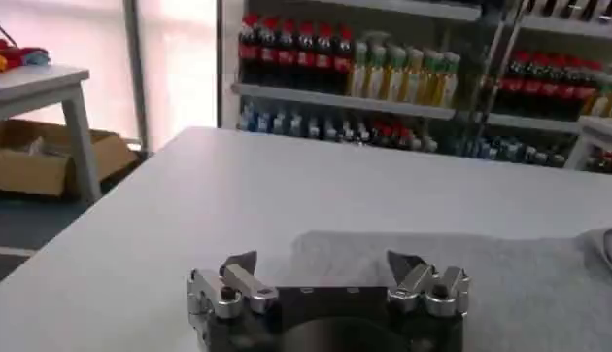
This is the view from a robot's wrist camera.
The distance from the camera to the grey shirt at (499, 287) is 11.0 inches.
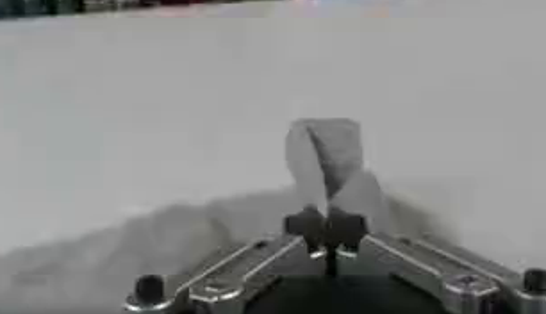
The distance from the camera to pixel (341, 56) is 19.6 inches.
